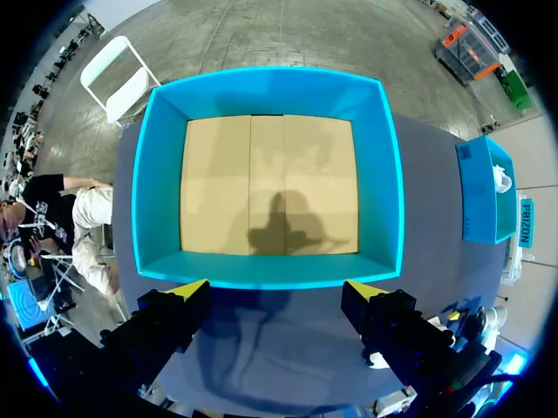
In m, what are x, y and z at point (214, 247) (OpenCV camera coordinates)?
(-0.121, 0.066, 0.337)

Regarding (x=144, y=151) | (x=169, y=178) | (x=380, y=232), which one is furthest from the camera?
(x=169, y=178)

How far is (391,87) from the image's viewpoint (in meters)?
1.13

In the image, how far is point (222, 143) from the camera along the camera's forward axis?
33.7cm

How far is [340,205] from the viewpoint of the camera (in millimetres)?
341

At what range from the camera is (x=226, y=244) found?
1.106ft

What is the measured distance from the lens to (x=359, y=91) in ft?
0.77

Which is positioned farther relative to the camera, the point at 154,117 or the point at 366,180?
the point at 366,180

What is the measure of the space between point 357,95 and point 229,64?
1.46 meters

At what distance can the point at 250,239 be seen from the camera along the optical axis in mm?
338

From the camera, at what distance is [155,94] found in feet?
0.68

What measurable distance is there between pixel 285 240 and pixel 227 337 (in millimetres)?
267

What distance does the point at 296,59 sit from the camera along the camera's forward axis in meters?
1.14

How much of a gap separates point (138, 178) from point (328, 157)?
33.2cm

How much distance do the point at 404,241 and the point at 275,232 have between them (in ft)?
0.97

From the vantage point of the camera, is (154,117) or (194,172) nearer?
(154,117)

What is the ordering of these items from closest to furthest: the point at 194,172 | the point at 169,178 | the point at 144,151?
the point at 144,151 < the point at 169,178 < the point at 194,172

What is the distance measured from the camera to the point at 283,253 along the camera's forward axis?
33.9 cm

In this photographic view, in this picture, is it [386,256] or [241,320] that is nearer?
[386,256]

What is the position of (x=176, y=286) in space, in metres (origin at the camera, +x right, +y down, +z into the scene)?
(-0.221, 0.159, 0.338)

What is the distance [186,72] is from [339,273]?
1.81 meters

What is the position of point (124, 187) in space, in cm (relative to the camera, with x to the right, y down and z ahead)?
(-38.1, -6.4, 33.8)

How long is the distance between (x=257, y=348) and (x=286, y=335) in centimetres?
7.9
